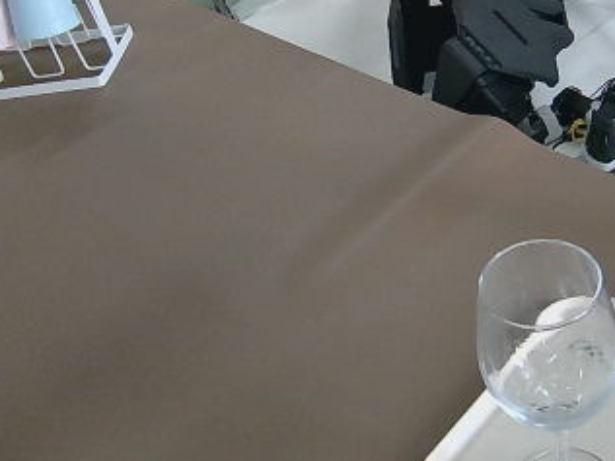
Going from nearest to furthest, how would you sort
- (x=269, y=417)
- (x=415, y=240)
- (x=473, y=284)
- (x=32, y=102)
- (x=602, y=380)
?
(x=602, y=380) → (x=269, y=417) → (x=473, y=284) → (x=415, y=240) → (x=32, y=102)

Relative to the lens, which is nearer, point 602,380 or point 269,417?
point 602,380

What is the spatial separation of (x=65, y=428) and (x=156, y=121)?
418mm

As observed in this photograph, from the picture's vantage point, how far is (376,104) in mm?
964

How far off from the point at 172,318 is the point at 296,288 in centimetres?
10.9

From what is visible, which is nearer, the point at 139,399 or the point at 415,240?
the point at 139,399

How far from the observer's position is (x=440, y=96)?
99.4cm

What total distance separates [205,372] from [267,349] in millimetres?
52

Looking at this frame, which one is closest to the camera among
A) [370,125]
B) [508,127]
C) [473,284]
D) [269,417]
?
[269,417]

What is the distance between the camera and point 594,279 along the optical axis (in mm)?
448

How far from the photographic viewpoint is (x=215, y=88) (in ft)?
3.511

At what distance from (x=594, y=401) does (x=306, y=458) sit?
0.249 metres

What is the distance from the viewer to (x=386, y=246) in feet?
2.598

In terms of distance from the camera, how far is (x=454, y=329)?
0.702 meters

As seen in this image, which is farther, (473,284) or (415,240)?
(415,240)

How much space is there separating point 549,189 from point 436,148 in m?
0.133

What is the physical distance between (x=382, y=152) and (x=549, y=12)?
1.005ft

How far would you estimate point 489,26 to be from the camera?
3.201ft

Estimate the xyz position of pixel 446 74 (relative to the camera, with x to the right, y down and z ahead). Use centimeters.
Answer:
(15.2, -17.1, 97.1)

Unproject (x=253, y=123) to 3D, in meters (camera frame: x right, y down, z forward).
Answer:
(-0.058, -0.117, 0.992)

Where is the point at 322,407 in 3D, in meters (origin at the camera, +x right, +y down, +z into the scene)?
(0.012, 0.131, 0.680)

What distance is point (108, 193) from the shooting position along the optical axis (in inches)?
37.79

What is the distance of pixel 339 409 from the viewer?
674 mm
